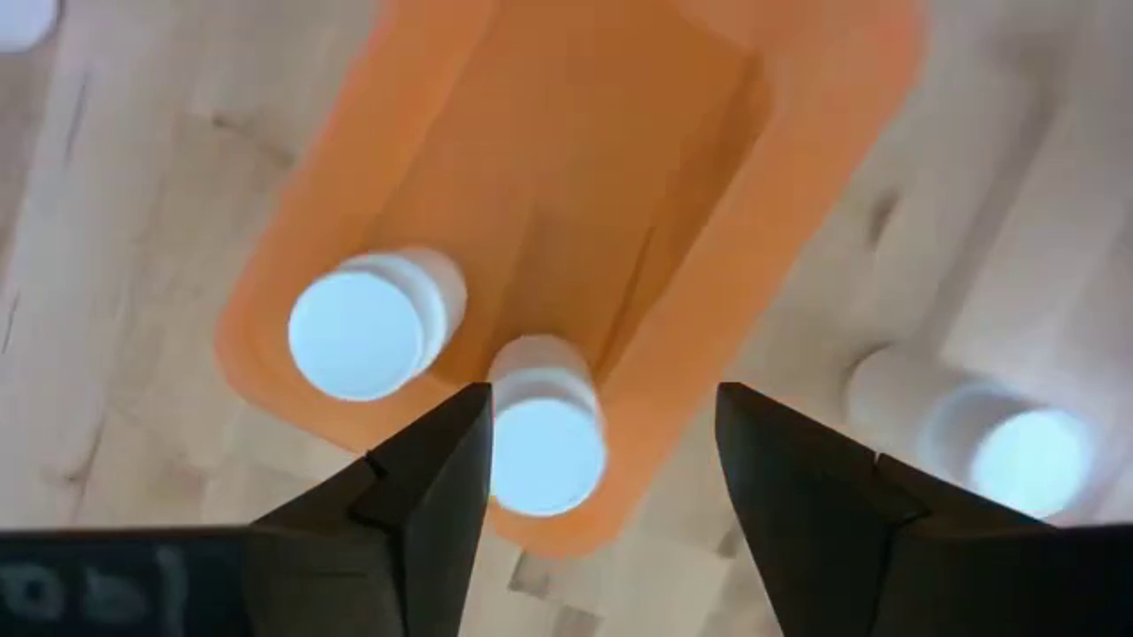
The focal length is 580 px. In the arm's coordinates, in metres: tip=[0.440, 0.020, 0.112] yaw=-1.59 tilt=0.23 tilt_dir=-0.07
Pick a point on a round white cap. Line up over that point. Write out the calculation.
Round white cap: pixel (549, 445)
Going straight down, the gripper lands at: (586, 325)
Offset right in the picture ≈ -0.014 m
Offset up in the picture ≈ -0.028 m
Picture right, in the arm's axes = (cos(yaw), sin(yaw)) = (cos(-1.59), sin(-1.59)) = (-0.019, -1.000)
Picture up, in the arm's axes = (-sin(yaw), cos(yaw)) = (1.000, -0.019)
Move = offset right × picture right + offset up × picture up = -0.014 × (-0.019, -1.000) + (-0.028) × (1.000, -0.019) = (-0.028, 0.015) m
Target = tip + move = (0.440, 0.020) + (-0.028, 0.015) = (0.412, 0.035) m
Distance to move = √((-0.028)² + 0.015²) = 0.032 m
Lined up to begin with (within 0.02 m)? 0.032 ≥ 0.02, so no
